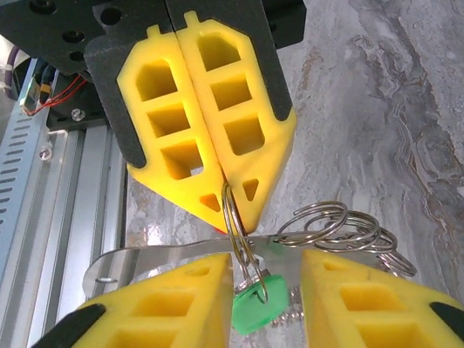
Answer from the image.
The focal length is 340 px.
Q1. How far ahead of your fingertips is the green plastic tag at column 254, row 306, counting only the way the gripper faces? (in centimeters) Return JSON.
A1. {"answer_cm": 0.8}

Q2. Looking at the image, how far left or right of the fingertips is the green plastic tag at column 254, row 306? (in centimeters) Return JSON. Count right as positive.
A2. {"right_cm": -0.4}

